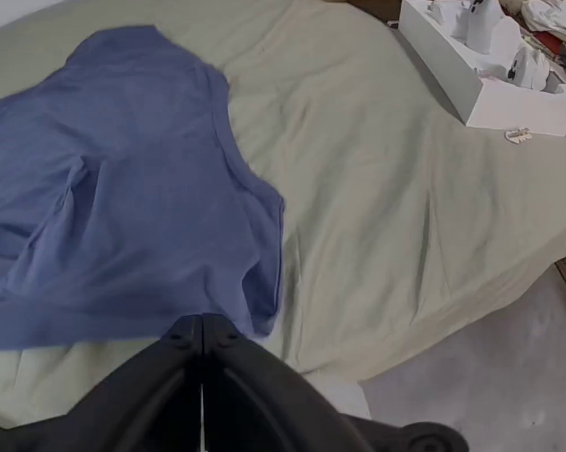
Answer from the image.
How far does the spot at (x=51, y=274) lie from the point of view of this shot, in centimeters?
Approximately 21.3 cm.

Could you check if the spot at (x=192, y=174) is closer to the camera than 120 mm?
no

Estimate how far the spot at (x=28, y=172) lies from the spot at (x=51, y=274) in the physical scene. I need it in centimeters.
Just about 16.6 cm.

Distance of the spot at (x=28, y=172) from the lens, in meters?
Around 0.288 m.

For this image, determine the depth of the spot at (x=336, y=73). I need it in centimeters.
I'd say 40.9 cm.

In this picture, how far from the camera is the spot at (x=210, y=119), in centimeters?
33.9 cm, roughly.

